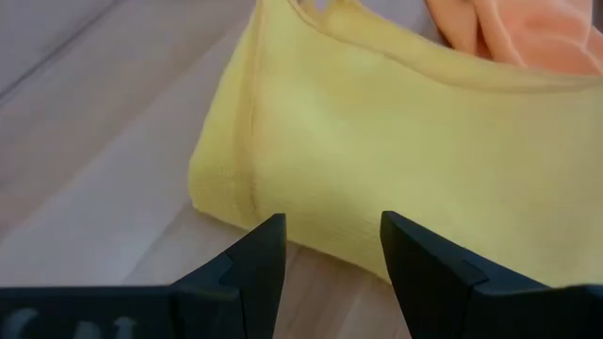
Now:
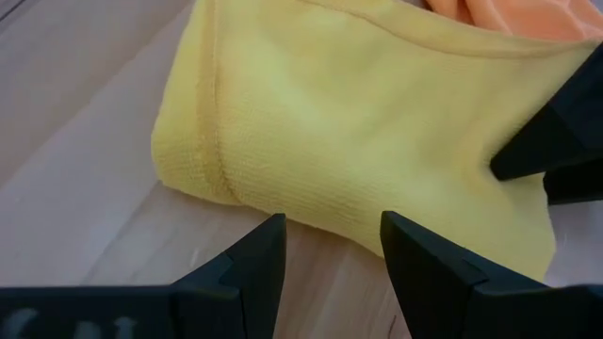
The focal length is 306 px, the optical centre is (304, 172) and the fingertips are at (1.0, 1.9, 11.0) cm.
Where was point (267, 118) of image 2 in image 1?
[295, 149]
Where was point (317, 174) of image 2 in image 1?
[339, 206]
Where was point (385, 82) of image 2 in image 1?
[408, 117]
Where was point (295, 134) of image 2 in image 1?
[321, 166]
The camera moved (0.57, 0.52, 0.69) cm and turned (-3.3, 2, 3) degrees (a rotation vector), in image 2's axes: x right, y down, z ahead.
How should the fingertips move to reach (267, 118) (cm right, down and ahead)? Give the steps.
Match in image 1: (295, 149)
Lens distortion: small
Without the rotation = (295, 149) rotated by (3.3, -2, -3) degrees = (283, 132)
Parallax in x = 283 − 267 = 16 px
Pixels from centre = 283 − 304 = -21 px
Depth = (focal length × move right − pixels from centre × move ahead) ÷ parallax = (306 × 0.57 − (-21) × 0.69) ÷ 16 = (174.42 − (-14.49)) ÷ 16 = 188.91 ÷ 16 = 11.8 cm
Right of the camera = (x − centre x) × depth ÷ focal length = (267 − 304) × 11.8 ÷ 306 = -1.4 cm
Down from the camera = (y − centre y) × depth ÷ focal length = (118 − 172) × 11.8 ÷ 306 = -2.1 cm
Offset = (right, down, depth) − fingertips = (-1.4, -2.1, 11.8) − (1.0, 1.9, 11.0) = (-2.4, -4.0, 0.8) cm
Between the fingers? no
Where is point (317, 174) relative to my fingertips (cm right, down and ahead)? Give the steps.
Match in image 1: (339, 206)
Lens distortion: small
Without the rotation = (339, 206) rotated by (3.3, -2, -3) degrees = (329, 187)
Parallax in y = 187 − 174 = 13 px
Pixels from centre = 187 − 172 = 15 px
Depth = (focal length × move down − pixels from centre × move ahead) ÷ parallax = (306 × 0.52 − 15 × 0.69) ÷ 13 = (159.12 − 10.35) ÷ 13 = 148.77 ÷ 13 = 11.4 cm
Right of the camera = (x − centre x) × depth ÷ focal length = (317 − 304) × 11.4 ÷ 306 = 0.5 cm
Down from the camera = (y − centre y) × depth ÷ focal length = (174 − 172) × 11.4 ÷ 306 = 0.1 cm
Offset = (right, down, depth) − fingertips = (0.5, 0.1, 11.4) − (1.0, 1.9, 11.0) = (-0.5, -1.8, 0.4) cm
Between the fingers? maybe
